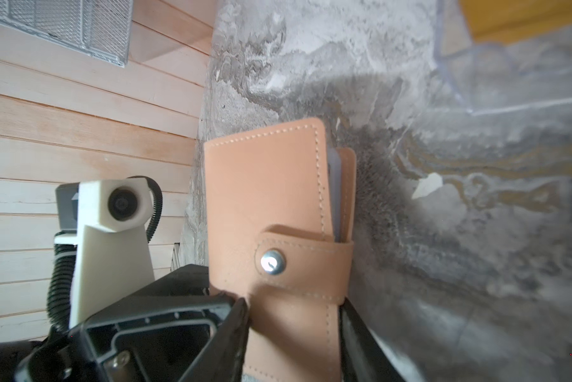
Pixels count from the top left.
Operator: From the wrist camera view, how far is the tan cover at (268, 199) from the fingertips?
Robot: 0.047 m.
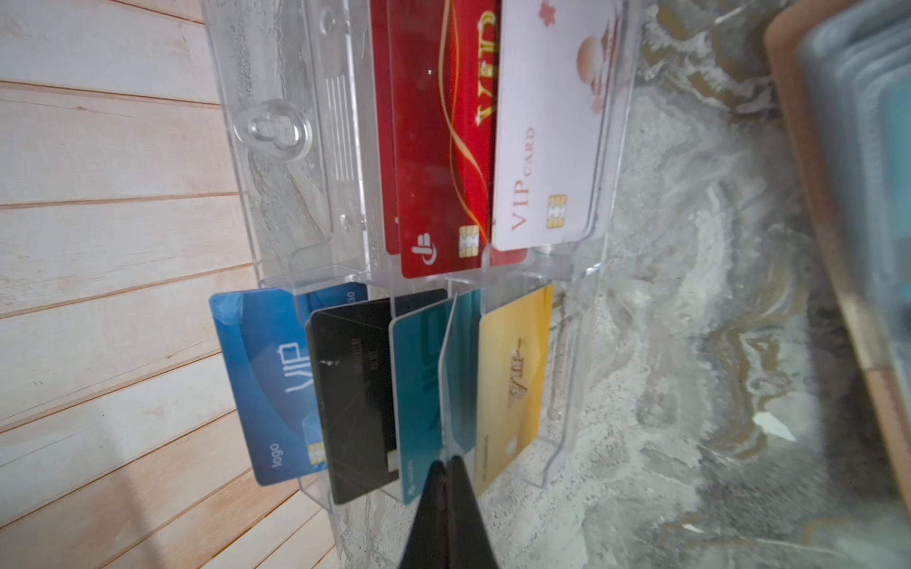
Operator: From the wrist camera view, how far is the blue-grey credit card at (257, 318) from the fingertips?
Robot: 0.086 m.
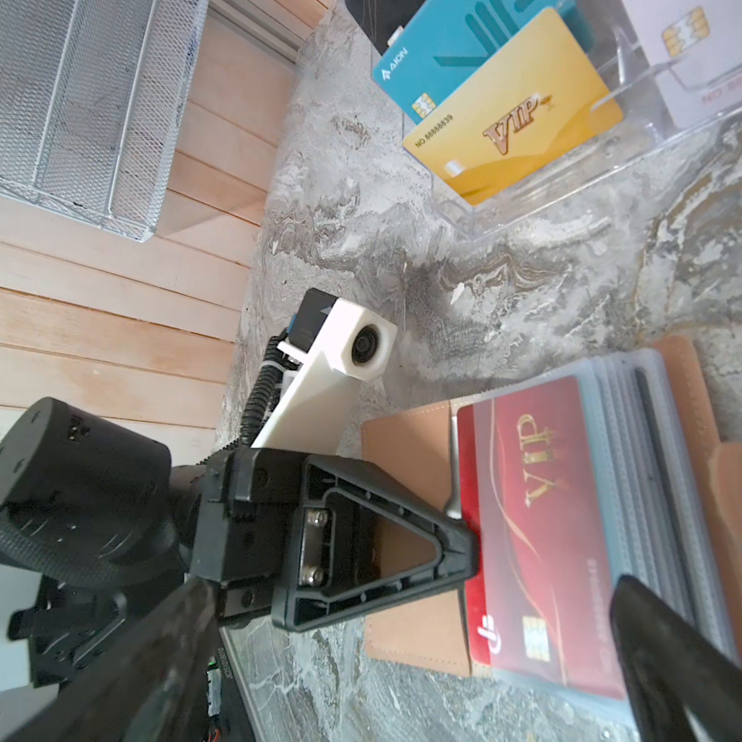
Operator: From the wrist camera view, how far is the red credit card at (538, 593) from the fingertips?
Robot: 0.059 m.
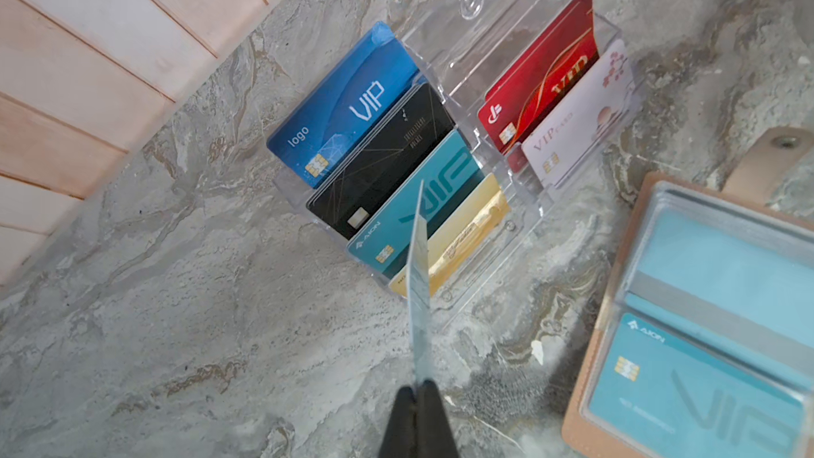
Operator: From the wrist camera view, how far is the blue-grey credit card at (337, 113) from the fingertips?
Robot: 0.148 m.
